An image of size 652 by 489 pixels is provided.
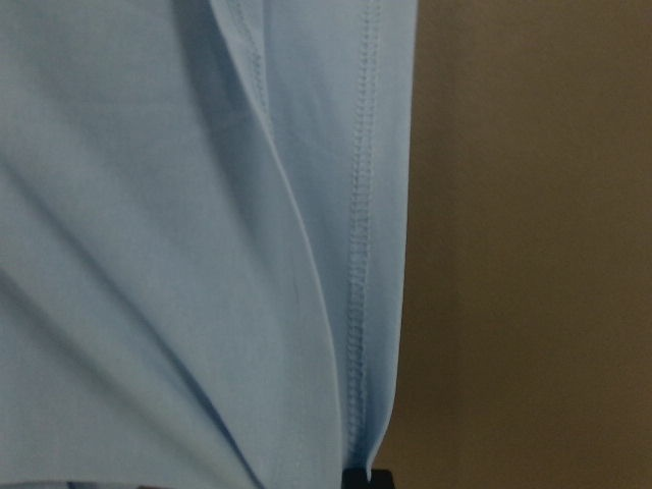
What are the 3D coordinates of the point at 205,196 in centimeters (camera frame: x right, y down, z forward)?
(-4.7, -1.8, 18.1)

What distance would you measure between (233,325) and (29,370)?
0.07 metres

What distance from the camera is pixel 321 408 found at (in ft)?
0.55

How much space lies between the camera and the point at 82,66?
17.2 centimetres

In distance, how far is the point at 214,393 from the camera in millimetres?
171

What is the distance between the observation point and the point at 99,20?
6.72 inches

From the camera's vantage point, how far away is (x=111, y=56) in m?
0.17

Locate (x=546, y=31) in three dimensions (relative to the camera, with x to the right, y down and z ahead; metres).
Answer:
(0.096, -0.093, 0.206)

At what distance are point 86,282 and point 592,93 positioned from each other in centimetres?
22.6

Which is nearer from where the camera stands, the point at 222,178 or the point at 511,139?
the point at 222,178

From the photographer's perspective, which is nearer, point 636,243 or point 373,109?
point 373,109

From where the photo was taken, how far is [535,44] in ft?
0.67

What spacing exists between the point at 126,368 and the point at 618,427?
217 mm

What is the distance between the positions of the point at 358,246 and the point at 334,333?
34mm

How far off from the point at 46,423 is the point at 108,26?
0.474 feet

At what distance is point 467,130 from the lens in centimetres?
19.9

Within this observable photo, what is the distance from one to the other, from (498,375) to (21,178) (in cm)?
20.3

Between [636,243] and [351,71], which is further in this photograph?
[636,243]

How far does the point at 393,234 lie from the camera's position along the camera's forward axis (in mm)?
179

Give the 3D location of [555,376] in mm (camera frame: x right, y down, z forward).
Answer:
(102, 60, 210)

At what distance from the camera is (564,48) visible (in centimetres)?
20.9
